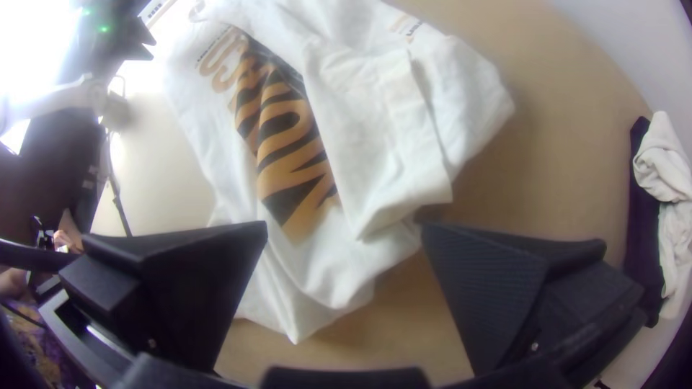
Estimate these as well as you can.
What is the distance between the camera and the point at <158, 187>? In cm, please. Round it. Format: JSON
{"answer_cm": 29}
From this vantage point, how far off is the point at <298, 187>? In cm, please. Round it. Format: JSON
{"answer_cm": 21}
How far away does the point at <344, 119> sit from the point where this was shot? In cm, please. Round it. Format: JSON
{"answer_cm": 21}
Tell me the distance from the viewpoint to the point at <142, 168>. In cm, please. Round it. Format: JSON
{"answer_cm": 31}
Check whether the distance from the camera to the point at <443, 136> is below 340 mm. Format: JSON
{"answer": true}
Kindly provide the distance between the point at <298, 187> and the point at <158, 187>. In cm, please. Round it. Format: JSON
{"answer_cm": 25}
